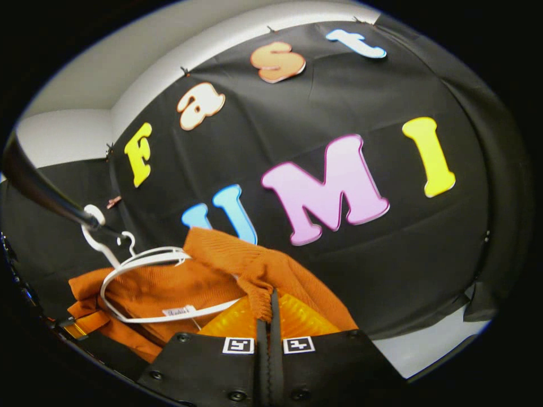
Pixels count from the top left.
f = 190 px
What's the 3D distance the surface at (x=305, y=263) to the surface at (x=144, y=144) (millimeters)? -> approx. 967 mm
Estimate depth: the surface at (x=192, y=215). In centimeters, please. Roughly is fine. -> approx. 68 cm
